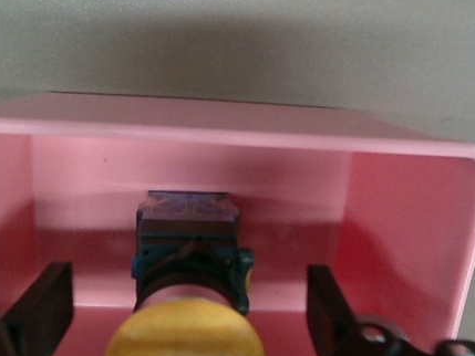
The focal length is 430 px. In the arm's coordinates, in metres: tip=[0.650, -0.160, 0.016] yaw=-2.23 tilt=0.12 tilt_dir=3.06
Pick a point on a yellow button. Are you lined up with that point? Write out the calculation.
Yellow button: pixel (185, 352)
Going straight down, the gripper lands at: (193, 252)
Offset right in the image: about -0.002 m
Offset up in the image: about 0.021 m, after correcting for the viewing angle (in raw pixels, the point is below the landing spot)
Image right, in the arm's axes = (cos(yaw), sin(yaw)) = (cos(-2.23), sin(-2.23)) = (-0.612, -0.790)
Image up, in the arm's axes = (-sin(yaw), cos(yaw)) = (0.790, -0.612)
Move = offset right * image right + offset up * image up = -0.002 * (-0.612, -0.790) + 0.021 * (0.790, -0.612) = (0.018, -0.011) m
Target = tip + move = (0.650, -0.160) + (0.018, -0.011) = (0.668, -0.171) m
Length of the move = sqrt(0.018^2 + (-0.011)^2) = 0.021 m
Lined up (within 0.02 m)? 0.021 >= 0.02, so no
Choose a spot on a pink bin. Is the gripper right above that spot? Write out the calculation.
Pink bin: pixel (197, 132)
Going straight down, the gripper lands at: (193, 252)
Offset right in the image: about 0.002 m
Offset up in the image: about 0.070 m
Image right, in the arm's axes = (cos(yaw), sin(yaw)) = (cos(-2.23), sin(-2.23)) = (-0.612, -0.790)
Image up, in the arm's axes = (-sin(yaw), cos(yaw)) = (0.790, -0.612)
Move = offset right * image right + offset up * image up = 0.002 * (-0.612, -0.790) + 0.070 * (0.790, -0.612) = (0.054, -0.044) m
Target = tip + move = (0.650, -0.160) + (0.054, -0.044) = (0.704, -0.204) m
Length of the move = sqrt(0.054^2 + (-0.044)^2) = 0.070 m
Lined up (within 0.02 m)? 0.070 >= 0.02, so no
